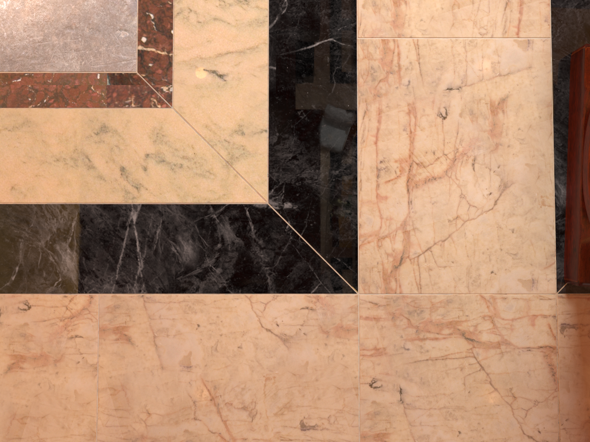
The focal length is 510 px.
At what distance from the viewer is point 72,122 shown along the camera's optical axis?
1308 millimetres

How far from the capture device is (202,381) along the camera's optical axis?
1.28m

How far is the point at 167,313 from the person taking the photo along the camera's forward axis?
129cm

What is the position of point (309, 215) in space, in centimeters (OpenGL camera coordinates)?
(4, -4, -130)

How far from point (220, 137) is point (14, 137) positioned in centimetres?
53

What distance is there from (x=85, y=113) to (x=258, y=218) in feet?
1.71

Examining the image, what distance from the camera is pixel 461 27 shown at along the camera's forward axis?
132cm

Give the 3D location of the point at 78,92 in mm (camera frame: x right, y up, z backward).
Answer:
(-556, 278, -1311)

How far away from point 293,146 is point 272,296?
1.27ft

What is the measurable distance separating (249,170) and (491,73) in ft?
2.19

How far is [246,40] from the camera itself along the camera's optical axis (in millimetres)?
1317

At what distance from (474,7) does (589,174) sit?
51cm

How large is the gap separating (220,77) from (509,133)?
2.47ft

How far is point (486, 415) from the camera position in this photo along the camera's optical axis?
50.4 inches

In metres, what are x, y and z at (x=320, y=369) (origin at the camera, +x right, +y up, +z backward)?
(0.06, -0.42, -1.28)

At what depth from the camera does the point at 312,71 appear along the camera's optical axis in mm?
1313

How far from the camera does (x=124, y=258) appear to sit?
4.25 ft

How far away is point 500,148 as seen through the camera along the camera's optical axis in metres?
1.31
